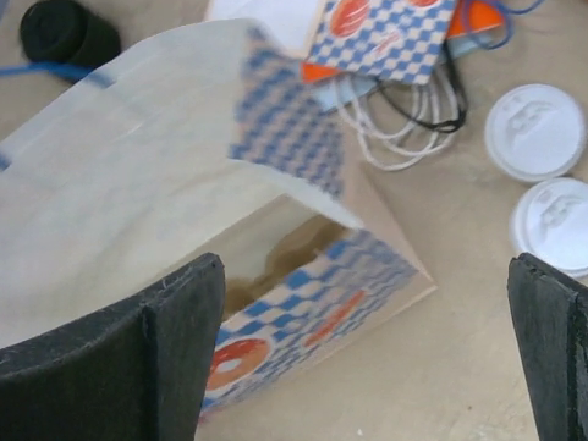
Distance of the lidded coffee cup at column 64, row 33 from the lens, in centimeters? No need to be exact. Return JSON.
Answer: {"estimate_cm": 60}
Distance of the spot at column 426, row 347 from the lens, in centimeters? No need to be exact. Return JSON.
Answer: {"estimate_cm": 48}
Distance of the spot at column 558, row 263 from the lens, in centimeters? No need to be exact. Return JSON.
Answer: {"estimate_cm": 43}
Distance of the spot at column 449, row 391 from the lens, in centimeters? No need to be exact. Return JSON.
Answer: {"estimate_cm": 47}
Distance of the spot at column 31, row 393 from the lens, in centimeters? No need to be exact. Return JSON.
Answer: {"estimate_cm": 7}
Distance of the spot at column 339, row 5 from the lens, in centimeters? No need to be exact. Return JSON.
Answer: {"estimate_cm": 53}
